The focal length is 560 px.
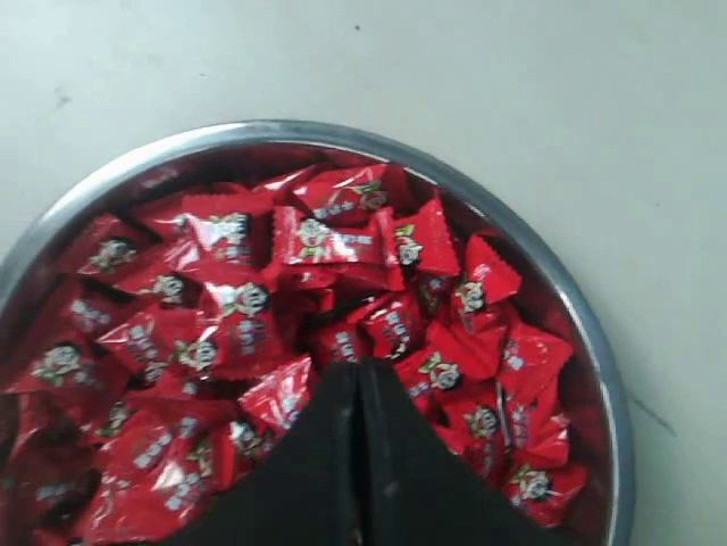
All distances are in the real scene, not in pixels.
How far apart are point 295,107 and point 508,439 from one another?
6.09 inches

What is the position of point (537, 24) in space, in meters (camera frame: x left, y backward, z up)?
(-0.070, -0.224, 0.089)

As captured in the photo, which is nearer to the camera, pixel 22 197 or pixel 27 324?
pixel 27 324

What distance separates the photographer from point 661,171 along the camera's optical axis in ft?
0.729

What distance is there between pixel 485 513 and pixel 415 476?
0.038 feet

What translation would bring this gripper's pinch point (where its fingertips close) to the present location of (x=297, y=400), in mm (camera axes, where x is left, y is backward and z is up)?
(21, -71, -20)

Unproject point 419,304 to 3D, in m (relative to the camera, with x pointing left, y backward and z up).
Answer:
(-0.022, -0.211, -0.021)

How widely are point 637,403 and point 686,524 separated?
0.169 feet

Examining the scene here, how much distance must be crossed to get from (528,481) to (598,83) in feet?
0.510

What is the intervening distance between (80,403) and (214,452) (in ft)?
0.176

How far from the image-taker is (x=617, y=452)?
186 millimetres

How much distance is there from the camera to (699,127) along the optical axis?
22.1 cm

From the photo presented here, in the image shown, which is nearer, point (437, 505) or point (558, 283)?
point (437, 505)

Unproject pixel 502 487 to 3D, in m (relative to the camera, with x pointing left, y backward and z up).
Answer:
(-0.054, -0.215, -0.091)

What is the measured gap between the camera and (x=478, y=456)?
0.679ft

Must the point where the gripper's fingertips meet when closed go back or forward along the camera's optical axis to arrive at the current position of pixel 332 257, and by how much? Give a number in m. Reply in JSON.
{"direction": "forward", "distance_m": 0.073}

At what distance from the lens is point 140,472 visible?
0.205m

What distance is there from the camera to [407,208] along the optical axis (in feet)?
0.665

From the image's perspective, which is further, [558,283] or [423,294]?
[423,294]

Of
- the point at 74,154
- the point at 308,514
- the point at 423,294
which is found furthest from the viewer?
the point at 74,154

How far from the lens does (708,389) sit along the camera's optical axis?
221 millimetres

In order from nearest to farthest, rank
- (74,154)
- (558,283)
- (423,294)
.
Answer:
1. (558,283)
2. (423,294)
3. (74,154)

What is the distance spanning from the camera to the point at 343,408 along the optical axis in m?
0.093

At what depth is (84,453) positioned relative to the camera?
22.3cm

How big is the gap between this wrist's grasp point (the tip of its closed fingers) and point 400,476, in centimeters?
4.6

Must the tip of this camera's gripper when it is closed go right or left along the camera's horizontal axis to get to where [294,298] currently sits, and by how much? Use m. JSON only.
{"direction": "left", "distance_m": 0.024}
